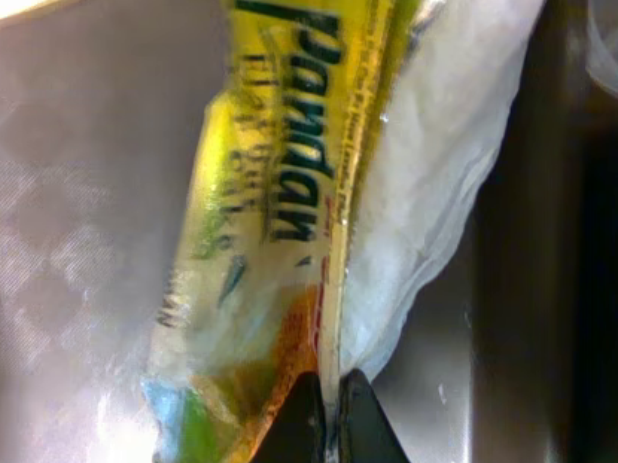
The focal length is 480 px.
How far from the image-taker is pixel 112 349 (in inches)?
4.17

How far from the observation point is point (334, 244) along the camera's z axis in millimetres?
94

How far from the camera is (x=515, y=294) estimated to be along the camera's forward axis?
0.100 meters

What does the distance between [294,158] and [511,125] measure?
1.74 inches

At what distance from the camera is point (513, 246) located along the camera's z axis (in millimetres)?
99

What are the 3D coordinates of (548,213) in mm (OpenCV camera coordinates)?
(49, -4, 97)

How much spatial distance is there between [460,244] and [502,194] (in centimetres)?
1.3

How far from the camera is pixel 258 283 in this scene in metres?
0.096

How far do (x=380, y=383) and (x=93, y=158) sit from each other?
0.077 m

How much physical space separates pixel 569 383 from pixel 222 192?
0.084m

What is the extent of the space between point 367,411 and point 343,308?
0.074 ft

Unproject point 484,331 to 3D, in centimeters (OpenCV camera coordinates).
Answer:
(3.8, 2.1, 10.1)

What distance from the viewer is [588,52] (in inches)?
3.58

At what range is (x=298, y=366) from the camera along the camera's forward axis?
9.3cm

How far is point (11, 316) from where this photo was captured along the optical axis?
10.6 cm

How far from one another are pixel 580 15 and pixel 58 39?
10.3 cm

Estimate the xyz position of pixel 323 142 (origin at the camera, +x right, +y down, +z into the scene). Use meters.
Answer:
(0.003, -0.017, 0.094)

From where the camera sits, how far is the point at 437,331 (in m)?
0.101
